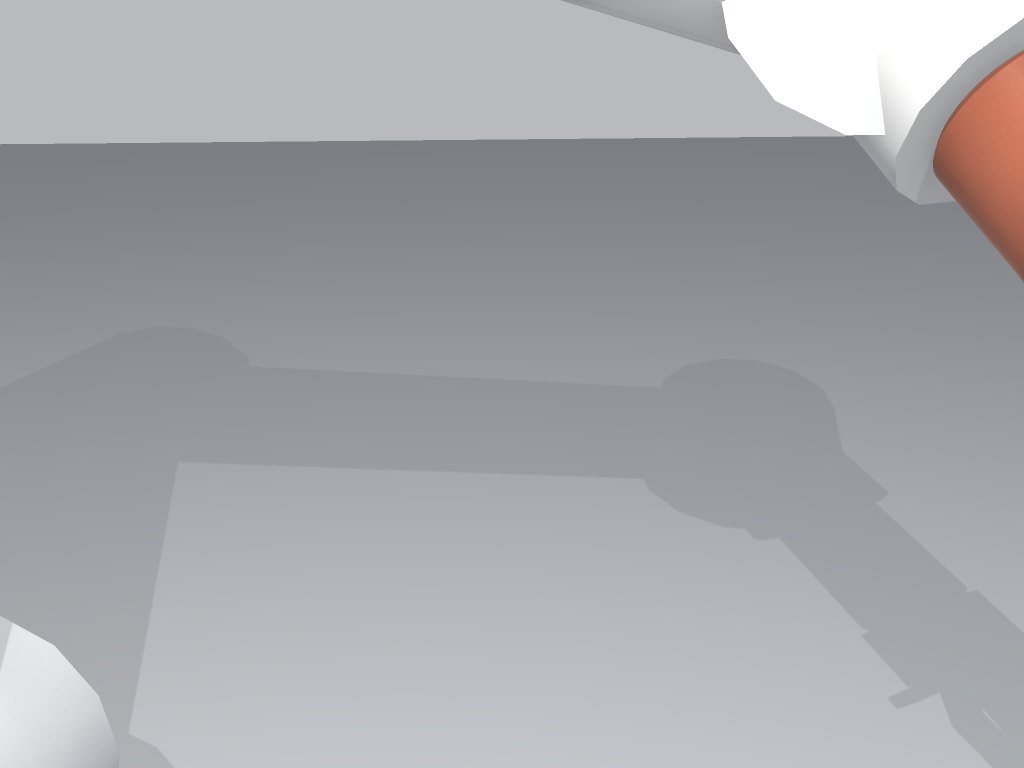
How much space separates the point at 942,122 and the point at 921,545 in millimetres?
549

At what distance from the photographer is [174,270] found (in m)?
1.78

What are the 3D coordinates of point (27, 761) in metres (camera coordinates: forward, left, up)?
(0.335, 0.150, -0.116)

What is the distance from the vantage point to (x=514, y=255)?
1887 millimetres

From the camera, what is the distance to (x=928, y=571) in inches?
29.55

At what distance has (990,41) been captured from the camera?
0.930 ft

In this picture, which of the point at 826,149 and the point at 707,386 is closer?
the point at 707,386

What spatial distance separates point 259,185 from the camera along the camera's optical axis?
9.413ft

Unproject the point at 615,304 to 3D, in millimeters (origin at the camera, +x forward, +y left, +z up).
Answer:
(1527, -146, 112)

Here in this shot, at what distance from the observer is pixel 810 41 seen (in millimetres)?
309

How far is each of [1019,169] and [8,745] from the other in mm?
336

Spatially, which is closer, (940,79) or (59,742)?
(940,79)

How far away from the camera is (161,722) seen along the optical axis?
0.59m

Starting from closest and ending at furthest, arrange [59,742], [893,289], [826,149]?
[59,742] < [893,289] < [826,149]

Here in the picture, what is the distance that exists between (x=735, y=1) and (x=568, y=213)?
2057 mm

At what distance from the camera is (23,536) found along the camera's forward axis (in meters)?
0.82

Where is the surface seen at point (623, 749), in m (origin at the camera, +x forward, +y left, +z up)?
(0.564, -0.058, -0.190)

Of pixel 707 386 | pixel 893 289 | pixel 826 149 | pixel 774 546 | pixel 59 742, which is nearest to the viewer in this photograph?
pixel 59 742

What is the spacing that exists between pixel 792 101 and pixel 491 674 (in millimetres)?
415

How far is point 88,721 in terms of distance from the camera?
0.36 meters

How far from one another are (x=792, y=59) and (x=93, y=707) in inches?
12.02

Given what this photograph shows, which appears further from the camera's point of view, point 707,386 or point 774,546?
point 707,386

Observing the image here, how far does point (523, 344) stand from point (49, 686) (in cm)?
99.5
